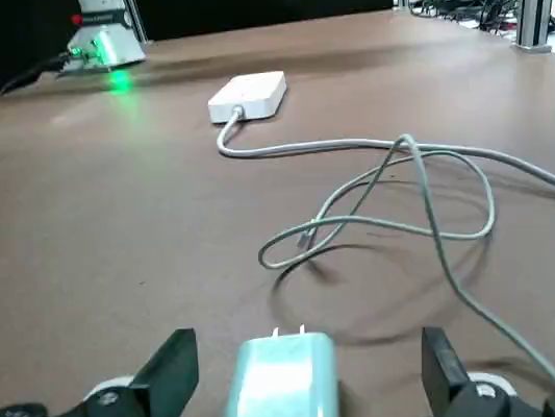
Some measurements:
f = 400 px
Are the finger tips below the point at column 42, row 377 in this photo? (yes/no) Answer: No.
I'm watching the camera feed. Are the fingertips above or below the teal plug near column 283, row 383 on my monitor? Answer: Above.
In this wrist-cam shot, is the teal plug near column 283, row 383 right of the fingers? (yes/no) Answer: No.
